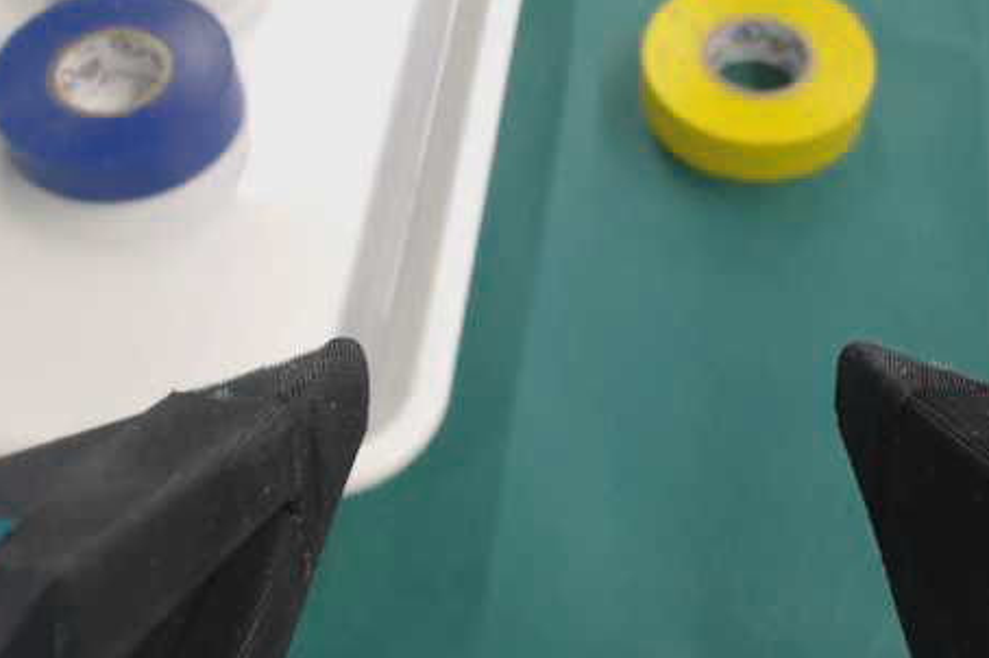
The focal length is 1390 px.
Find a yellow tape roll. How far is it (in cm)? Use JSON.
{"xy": [761, 66], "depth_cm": 46.7}
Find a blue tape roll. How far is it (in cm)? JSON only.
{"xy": [116, 96], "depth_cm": 44.5}
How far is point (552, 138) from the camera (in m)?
0.450
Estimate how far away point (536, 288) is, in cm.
41.7
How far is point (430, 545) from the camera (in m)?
0.370
